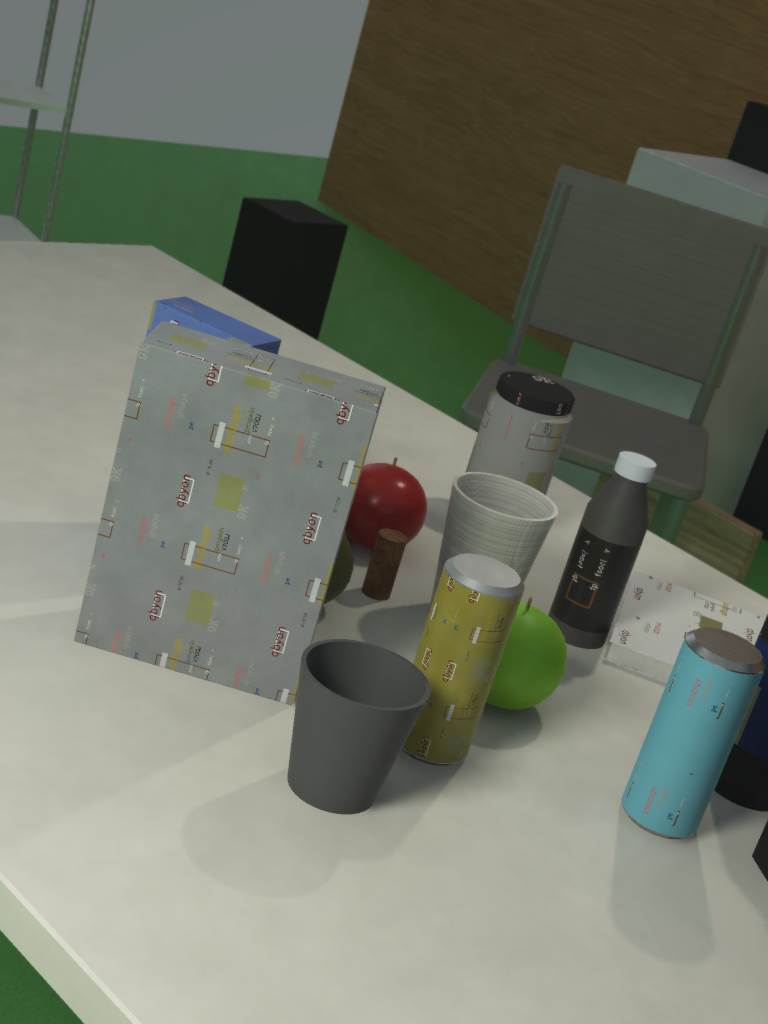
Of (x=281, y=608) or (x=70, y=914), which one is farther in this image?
(x=281, y=608)

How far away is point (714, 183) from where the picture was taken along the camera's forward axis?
11.189ft

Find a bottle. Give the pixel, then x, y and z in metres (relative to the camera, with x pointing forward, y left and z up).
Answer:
(604,554), at (1.191, -0.173, -0.033)

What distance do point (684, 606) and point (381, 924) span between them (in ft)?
1.872

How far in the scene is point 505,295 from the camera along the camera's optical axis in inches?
206.13

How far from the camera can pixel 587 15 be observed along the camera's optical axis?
16.096 ft

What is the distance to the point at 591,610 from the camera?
3.965ft

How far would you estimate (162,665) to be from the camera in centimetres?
101.3

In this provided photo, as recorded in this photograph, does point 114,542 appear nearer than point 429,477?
Yes

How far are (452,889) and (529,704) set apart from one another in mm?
222

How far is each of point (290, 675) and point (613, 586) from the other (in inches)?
12.49

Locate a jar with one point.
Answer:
(523,429)

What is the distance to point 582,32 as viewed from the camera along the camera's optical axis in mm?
4925

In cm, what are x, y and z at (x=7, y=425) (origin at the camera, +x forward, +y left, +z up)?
(131.7, 32.6, 7.5)

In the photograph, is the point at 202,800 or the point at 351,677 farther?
the point at 351,677

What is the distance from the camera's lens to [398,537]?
3.903ft

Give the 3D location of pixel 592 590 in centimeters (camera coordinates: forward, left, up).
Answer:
(120.3, -16.5, -6.2)

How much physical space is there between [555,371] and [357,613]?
12.167 feet

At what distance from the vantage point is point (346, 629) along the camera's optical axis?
3.735ft
